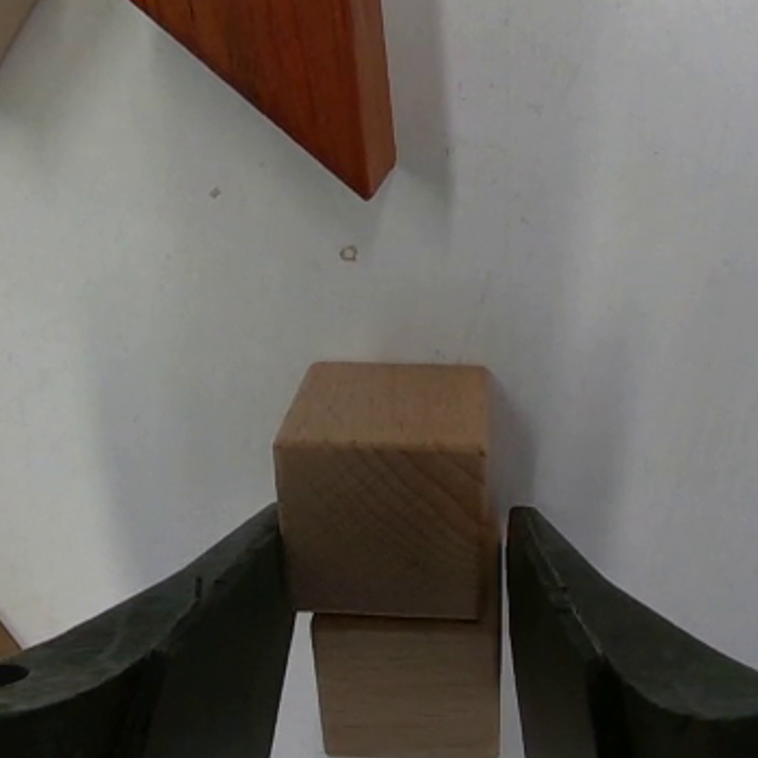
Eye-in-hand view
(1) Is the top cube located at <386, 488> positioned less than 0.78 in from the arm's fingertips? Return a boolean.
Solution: false
